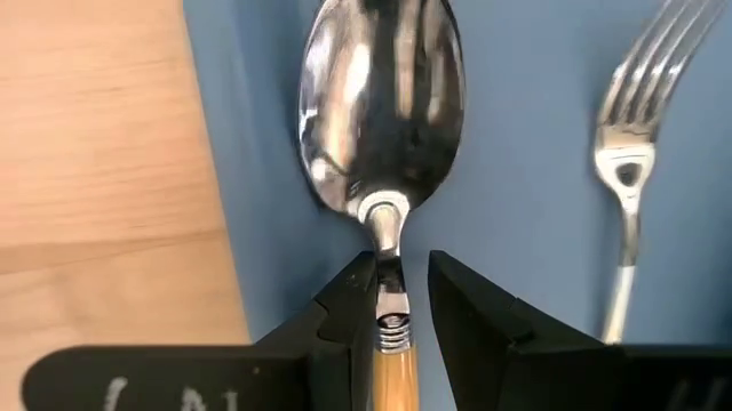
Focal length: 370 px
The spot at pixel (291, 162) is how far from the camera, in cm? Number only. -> 10.1
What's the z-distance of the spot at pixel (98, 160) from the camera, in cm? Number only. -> 9.4
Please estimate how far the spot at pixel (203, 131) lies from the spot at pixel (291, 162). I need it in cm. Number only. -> 2.4
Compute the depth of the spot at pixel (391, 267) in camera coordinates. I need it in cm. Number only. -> 10.2
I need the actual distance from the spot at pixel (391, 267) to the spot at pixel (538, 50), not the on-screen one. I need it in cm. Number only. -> 7.4
